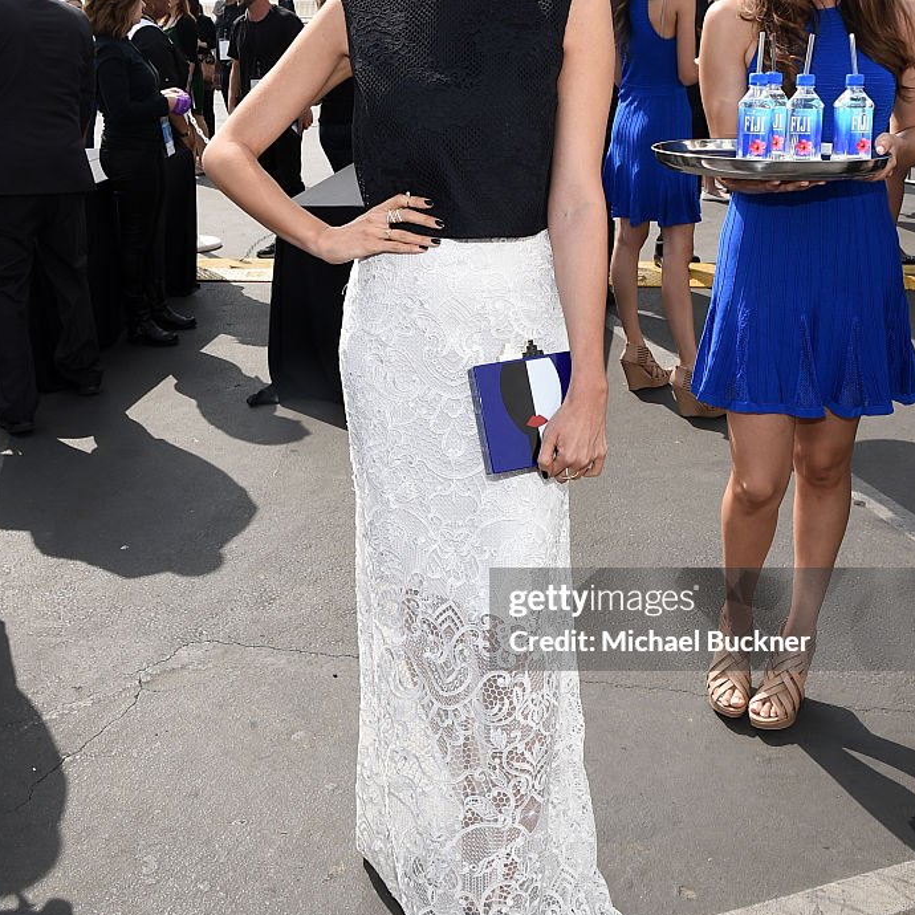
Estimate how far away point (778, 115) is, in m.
2.807
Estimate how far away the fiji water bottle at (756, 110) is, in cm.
283.2
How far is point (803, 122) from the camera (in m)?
2.770
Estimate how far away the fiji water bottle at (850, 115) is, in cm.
279.7
